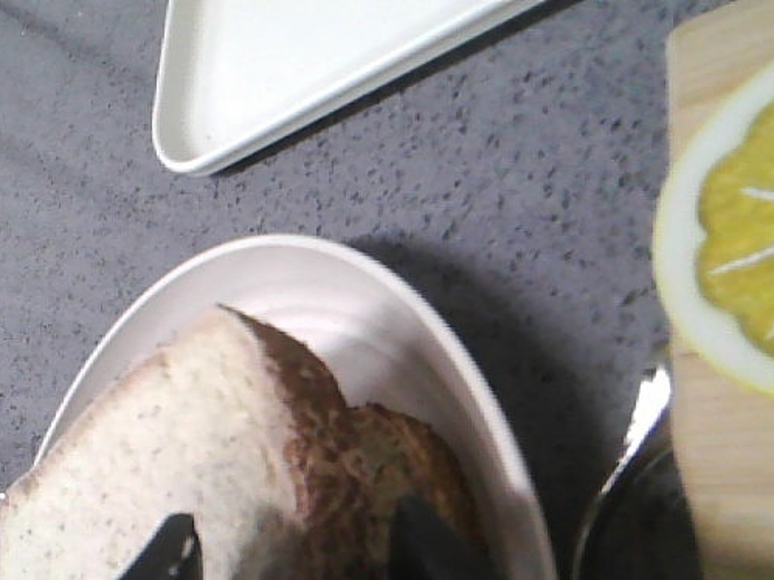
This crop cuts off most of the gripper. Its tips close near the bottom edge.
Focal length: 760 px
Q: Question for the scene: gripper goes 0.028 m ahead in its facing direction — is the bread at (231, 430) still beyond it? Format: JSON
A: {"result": false}
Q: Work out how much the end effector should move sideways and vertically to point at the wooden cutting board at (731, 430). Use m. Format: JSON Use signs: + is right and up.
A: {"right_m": 0.060, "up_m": 0.022}
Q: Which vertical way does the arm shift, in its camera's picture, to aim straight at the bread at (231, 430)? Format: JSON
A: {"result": "up"}
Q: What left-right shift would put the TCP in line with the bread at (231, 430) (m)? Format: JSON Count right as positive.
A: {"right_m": -0.012}
